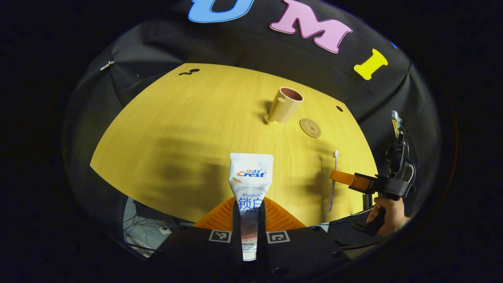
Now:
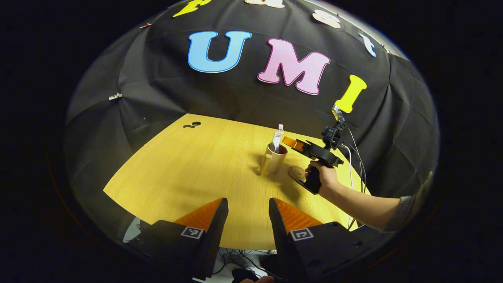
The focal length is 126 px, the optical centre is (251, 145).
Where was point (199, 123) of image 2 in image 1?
[198, 70]
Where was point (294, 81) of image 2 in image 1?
[312, 35]
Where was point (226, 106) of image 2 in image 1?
[230, 52]
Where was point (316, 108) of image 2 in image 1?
[334, 65]
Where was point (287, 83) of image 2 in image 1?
[304, 36]
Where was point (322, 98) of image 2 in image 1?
[341, 58]
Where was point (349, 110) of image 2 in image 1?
[368, 77]
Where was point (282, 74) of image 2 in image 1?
[299, 27]
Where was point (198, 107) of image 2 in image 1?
[197, 56]
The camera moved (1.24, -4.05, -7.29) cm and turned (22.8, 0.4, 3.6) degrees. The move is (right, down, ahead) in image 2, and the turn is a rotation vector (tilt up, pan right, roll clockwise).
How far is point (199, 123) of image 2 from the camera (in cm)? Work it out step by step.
In image 1: (198, 70)
Lens distortion: too large to triangulate
Depth: about 67.2 cm
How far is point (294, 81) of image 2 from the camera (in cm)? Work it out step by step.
In image 1: (312, 35)
Lens distortion: too large to triangulate
Depth: about 55.6 cm
